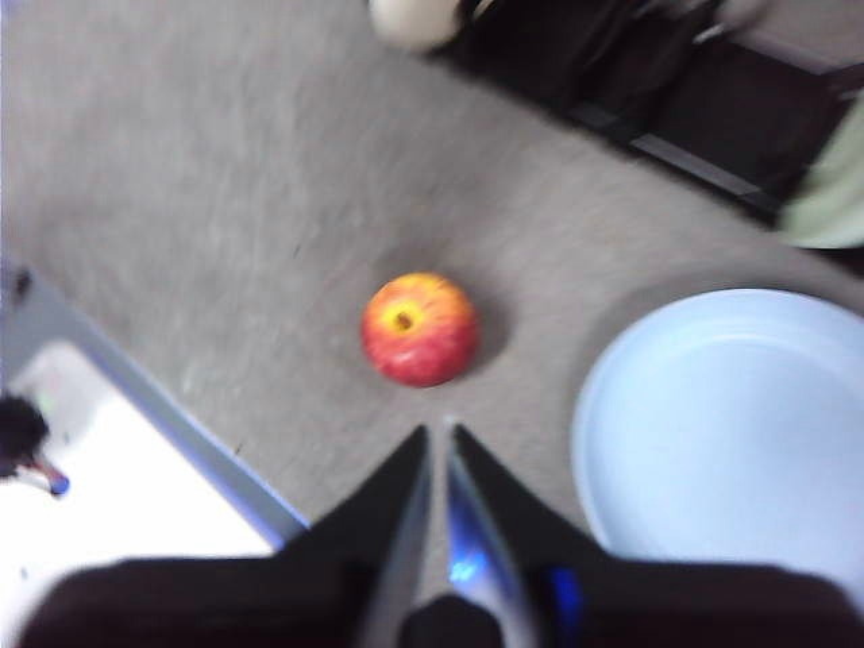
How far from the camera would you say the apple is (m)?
Around 0.368 metres

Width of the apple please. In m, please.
Around 0.074 metres

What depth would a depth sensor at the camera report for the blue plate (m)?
Around 0.364 metres

